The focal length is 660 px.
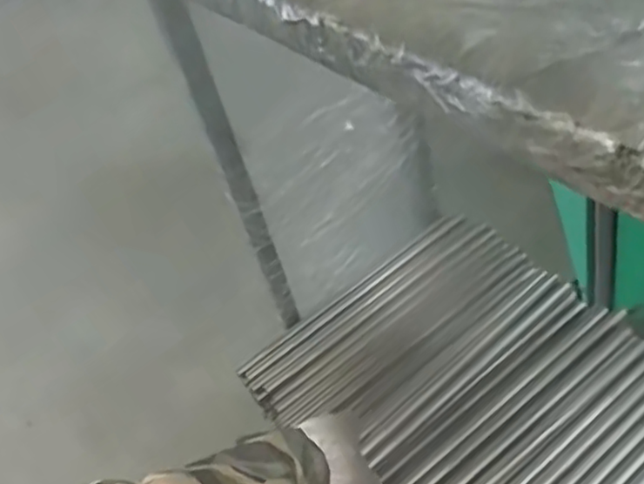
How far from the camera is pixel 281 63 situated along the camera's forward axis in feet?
2.151

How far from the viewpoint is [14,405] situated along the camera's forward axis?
56.32 inches

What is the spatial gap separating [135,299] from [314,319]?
84.2cm

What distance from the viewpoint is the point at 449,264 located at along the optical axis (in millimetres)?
819

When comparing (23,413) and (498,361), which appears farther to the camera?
(23,413)

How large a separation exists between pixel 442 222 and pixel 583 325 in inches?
9.40

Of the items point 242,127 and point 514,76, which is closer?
point 514,76

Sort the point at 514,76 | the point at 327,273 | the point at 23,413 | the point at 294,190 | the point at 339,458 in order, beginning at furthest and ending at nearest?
1. the point at 23,413
2. the point at 327,273
3. the point at 294,190
4. the point at 339,458
5. the point at 514,76

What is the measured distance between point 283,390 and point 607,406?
13.45 inches

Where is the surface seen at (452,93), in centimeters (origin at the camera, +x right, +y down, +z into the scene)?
(5.4, -6.1, 27.1)

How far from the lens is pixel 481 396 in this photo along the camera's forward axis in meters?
0.652

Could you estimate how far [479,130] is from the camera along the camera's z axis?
0.270 m

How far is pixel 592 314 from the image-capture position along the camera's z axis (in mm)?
695

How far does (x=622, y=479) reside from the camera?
0.580m

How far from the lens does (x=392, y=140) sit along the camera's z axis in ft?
2.544

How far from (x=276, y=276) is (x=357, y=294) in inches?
4.64

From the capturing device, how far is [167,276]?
159.1 cm

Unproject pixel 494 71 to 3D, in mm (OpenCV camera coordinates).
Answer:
(68, -67, 258)

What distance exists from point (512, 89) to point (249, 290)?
1.309 metres

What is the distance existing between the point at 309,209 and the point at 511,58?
1.639 ft

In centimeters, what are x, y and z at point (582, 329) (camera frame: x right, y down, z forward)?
(26.9, 9.0, 68.2)

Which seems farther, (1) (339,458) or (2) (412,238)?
(2) (412,238)

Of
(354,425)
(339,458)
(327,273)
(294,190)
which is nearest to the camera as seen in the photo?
(339,458)
